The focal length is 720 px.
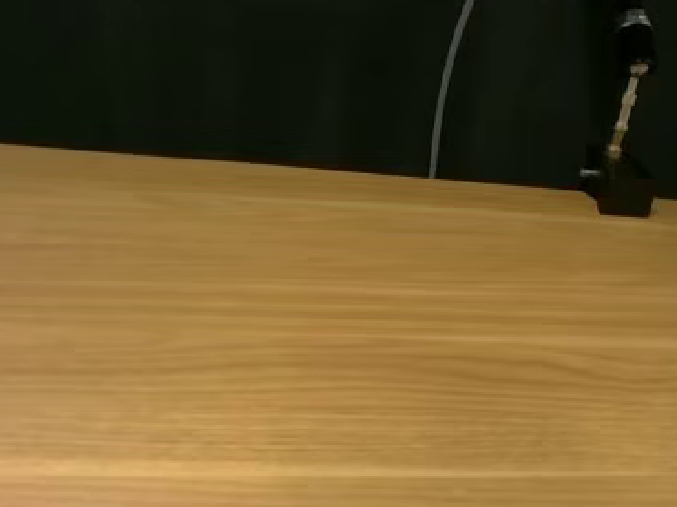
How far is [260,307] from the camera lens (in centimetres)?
42.3

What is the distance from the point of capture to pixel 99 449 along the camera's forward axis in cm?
31.4

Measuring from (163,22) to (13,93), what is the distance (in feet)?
0.482

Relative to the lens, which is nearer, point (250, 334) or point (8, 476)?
point (8, 476)

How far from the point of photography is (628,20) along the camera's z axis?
58.4 cm

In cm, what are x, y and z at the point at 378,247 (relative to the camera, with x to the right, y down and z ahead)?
(2.9, -0.4, 50.2)

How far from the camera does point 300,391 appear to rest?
358 millimetres

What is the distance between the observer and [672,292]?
1.560 feet

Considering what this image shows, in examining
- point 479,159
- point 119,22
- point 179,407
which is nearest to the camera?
point 179,407

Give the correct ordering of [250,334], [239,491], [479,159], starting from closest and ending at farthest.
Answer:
[239,491]
[250,334]
[479,159]

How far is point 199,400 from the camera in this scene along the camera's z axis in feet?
1.137

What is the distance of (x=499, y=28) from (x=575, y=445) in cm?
41.7

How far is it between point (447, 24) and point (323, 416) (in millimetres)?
412

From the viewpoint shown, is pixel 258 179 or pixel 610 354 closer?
pixel 610 354

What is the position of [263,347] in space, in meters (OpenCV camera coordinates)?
(-0.039, 0.051, 0.388)

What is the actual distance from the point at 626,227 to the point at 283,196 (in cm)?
27.9

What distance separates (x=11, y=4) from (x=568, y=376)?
0.533 meters

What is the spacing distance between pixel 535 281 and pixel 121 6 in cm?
40.9

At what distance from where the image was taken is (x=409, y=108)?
2.167 ft

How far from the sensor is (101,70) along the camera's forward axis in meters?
0.653

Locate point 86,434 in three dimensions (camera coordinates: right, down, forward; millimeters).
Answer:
(-110, 80, 322)

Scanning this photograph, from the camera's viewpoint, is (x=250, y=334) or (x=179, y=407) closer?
(x=179, y=407)

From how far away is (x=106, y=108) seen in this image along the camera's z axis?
2.189 feet
